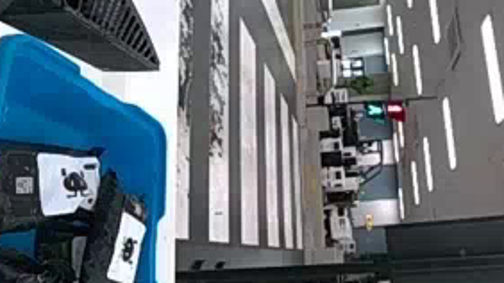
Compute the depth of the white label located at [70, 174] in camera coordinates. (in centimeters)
36.6 centimeters
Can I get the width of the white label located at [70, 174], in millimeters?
53 millimeters
